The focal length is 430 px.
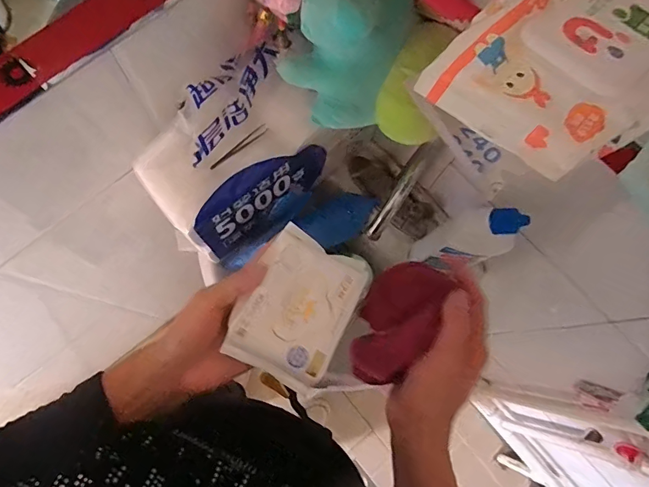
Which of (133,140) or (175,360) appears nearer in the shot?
(175,360)

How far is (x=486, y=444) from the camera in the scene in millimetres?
1421

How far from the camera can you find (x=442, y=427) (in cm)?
34.7

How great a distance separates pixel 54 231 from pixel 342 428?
37.55 inches

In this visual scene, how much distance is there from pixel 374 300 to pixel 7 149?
0.401 metres

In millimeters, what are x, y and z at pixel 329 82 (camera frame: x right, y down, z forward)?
(4, -177, 476)

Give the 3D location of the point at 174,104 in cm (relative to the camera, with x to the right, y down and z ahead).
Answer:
(-19.9, -18.4, 55.2)

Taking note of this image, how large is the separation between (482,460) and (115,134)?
1.444 meters

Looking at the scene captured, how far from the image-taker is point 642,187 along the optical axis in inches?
9.63

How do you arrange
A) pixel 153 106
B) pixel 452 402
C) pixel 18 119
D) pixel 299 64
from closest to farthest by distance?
pixel 452 402 < pixel 18 119 < pixel 299 64 < pixel 153 106

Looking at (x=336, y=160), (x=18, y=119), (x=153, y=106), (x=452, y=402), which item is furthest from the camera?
(x=336, y=160)

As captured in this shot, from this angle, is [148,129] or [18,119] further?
[148,129]

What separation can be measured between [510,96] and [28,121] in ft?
1.413

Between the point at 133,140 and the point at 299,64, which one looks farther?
the point at 133,140

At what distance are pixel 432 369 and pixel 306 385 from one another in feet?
0.352

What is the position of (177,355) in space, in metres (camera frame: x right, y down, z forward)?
(-0.127, 0.096, 0.359)

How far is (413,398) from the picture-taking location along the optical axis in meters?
0.352

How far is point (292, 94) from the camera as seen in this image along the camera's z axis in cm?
54.7

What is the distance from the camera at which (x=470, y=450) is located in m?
1.447

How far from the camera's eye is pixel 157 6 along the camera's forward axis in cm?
42.8

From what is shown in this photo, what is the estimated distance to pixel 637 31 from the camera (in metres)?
0.262

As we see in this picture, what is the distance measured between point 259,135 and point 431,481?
425 mm

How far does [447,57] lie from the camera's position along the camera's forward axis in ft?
0.857
